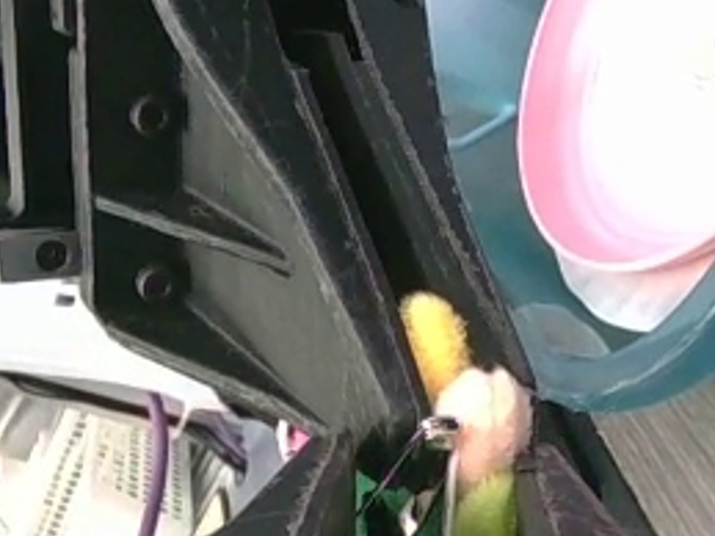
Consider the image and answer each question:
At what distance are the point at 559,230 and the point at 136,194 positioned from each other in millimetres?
259

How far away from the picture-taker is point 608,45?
1.488 ft

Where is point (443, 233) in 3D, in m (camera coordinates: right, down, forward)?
(0.013, -0.005, 0.161)

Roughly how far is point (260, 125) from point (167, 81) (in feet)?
0.120

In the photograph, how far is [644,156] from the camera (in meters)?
0.421

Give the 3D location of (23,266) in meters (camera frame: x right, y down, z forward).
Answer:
(-0.061, 0.000, 0.207)

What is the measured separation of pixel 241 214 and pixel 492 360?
5.1 cm

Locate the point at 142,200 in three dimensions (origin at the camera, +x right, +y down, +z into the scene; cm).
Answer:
(-3.7, -1.1, 19.3)

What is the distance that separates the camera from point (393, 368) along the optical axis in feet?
0.484

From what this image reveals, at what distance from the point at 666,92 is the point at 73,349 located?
0.271 metres

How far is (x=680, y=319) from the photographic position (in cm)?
30.3

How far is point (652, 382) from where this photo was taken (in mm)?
309

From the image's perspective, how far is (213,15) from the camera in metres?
0.169

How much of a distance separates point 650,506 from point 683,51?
179 millimetres

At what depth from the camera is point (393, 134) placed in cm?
17.1

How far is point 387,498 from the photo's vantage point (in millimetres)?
148

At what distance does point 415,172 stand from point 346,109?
1.7cm

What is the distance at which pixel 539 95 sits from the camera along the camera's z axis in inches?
18.53
